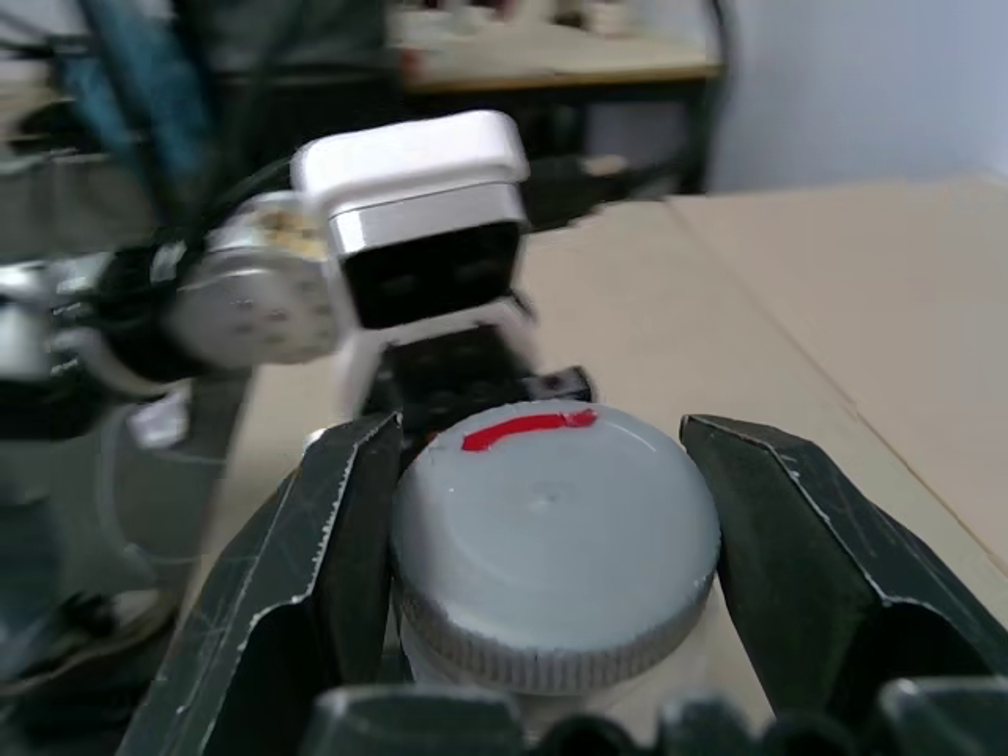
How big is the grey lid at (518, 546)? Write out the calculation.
Real size ≈ 4.4 cm
Endpoints: (392, 546), (718, 546)
Size in pixels = 718 − 392 = 326 px
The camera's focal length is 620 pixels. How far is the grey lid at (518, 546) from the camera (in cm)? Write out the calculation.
Distance = focal length × real size / size in pixels = 620 × 4.4 / 326 = 8.4 cm
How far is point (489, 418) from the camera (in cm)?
10.7
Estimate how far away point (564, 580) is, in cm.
7.8
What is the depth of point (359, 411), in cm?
17.2
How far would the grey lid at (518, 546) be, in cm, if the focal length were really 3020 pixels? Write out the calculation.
Distance = focal length × real size / size in pixels = 3020 × 4.4 / 326 = 40.8 cm
